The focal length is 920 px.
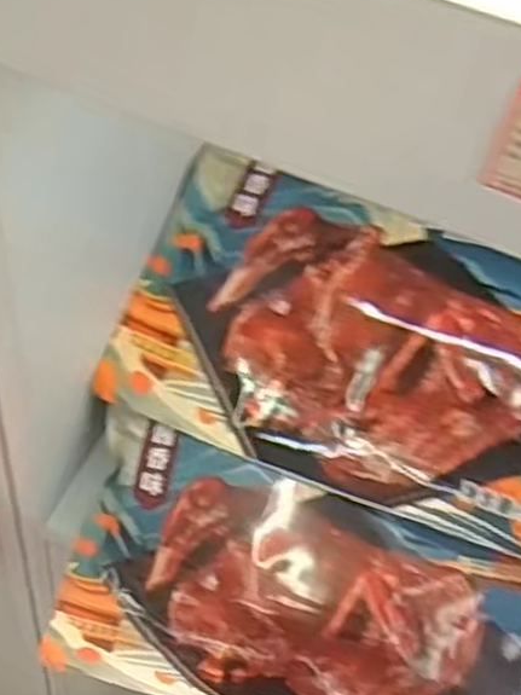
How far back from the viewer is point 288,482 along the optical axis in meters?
0.54

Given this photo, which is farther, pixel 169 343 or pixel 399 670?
pixel 169 343

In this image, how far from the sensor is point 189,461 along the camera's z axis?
1.811 feet

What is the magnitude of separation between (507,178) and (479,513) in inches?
11.42

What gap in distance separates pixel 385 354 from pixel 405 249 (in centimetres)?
6.2

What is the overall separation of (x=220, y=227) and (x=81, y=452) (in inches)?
6.71

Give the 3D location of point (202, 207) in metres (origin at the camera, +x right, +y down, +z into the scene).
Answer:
(-0.037, -0.086, 0.590)

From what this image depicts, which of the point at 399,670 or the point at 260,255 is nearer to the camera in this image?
the point at 399,670

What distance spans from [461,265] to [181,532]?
0.22m

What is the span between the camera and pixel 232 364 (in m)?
0.56

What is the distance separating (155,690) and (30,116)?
1.046 feet

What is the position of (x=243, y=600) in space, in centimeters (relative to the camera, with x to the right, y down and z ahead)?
(-0.9, 14.7, 52.3)

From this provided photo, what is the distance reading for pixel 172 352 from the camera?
572 millimetres

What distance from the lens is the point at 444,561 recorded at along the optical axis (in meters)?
0.53

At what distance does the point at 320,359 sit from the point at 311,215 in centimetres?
8.7

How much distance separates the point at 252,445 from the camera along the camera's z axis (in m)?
0.55

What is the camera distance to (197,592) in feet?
1.74

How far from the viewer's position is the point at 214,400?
21.99 inches

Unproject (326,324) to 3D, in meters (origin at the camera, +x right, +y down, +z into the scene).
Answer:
(0.038, -0.012, 0.547)

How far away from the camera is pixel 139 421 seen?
1.836 ft
